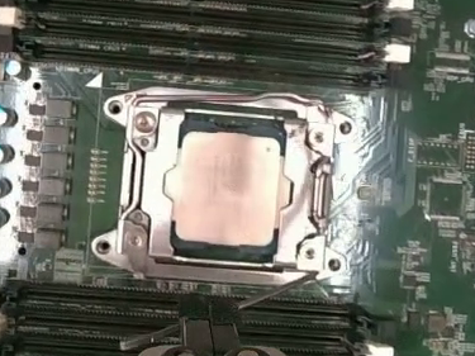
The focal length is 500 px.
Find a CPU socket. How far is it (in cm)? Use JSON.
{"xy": [224, 195], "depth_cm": 19.7}
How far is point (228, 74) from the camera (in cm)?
20.5
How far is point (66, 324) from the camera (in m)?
0.199
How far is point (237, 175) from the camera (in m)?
0.197
